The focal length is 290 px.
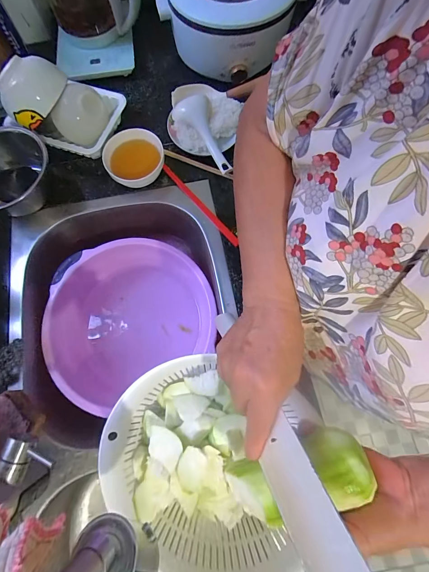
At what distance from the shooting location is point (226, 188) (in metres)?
0.565

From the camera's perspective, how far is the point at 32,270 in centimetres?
53.0

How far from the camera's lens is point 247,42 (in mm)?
513

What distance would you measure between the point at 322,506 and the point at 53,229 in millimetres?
558

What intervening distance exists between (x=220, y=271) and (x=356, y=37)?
381mm

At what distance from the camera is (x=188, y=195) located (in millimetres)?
554

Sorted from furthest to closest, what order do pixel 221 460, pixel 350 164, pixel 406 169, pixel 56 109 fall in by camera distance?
pixel 56 109
pixel 221 460
pixel 350 164
pixel 406 169

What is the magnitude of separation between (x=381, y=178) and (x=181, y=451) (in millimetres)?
370

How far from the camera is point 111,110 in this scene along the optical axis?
0.541m

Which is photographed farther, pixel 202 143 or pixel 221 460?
pixel 202 143

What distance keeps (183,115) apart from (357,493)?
0.602 meters

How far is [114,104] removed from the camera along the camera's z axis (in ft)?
1.757

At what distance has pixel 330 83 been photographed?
0.681 ft

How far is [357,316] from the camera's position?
0.286 m

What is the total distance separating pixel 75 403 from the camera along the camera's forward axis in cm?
51.4

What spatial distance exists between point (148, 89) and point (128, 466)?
72.3 centimetres

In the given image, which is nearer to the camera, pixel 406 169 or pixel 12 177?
pixel 406 169

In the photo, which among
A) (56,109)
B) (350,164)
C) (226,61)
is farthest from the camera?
(226,61)

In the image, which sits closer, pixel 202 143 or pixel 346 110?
pixel 346 110

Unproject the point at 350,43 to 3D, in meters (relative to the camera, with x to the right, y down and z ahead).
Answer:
(0.091, -0.166, 0.184)

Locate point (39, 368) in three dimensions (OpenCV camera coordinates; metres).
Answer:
(-0.316, 0.143, 0.511)

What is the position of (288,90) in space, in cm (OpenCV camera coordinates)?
(6.3, -16.9, 23.2)

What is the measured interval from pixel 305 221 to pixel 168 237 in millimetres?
446
